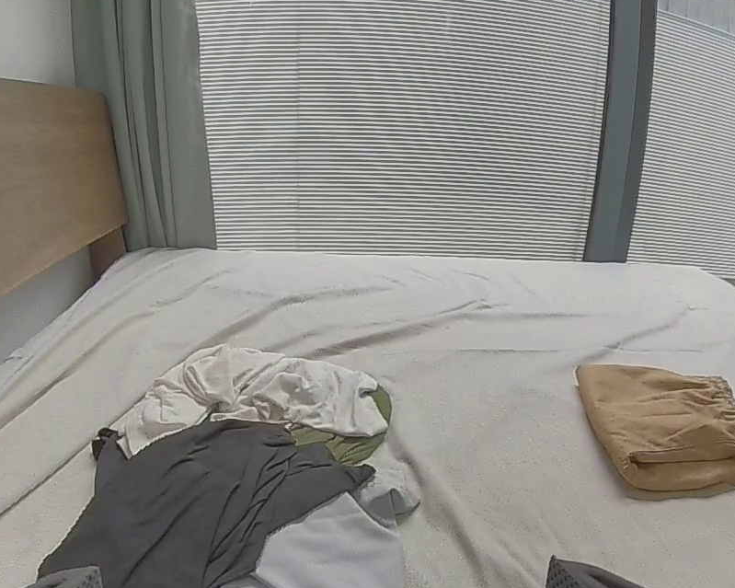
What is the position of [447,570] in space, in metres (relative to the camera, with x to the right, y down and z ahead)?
(0.078, 0.248, 0.390)

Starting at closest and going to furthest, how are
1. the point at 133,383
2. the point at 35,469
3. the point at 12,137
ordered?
the point at 35,469, the point at 133,383, the point at 12,137

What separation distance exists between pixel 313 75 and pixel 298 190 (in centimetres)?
35.5

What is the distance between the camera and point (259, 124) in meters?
1.411

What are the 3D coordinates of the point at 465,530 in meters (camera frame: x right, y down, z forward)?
(0.101, 0.230, 0.435)

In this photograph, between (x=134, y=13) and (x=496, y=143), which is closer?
(x=134, y=13)

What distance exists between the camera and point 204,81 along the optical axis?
4.429ft

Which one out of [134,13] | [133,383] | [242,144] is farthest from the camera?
[242,144]

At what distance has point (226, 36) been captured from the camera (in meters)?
1.318

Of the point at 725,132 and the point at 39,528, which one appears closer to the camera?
the point at 39,528

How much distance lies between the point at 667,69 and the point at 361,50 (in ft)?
3.337

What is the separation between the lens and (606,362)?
2.632 ft

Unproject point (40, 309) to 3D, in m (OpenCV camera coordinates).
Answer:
(-0.690, 0.023, 0.869)

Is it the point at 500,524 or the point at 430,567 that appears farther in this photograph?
the point at 500,524

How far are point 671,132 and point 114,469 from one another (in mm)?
1824

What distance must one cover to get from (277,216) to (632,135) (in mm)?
1187

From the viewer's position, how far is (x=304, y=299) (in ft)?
3.276

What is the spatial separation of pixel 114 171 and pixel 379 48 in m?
0.868

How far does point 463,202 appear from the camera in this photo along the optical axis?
5.123 ft

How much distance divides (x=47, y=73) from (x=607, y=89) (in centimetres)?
169.2

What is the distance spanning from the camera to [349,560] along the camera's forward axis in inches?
14.75

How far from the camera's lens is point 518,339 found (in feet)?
2.862

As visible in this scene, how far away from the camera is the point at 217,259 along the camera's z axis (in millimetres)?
1266
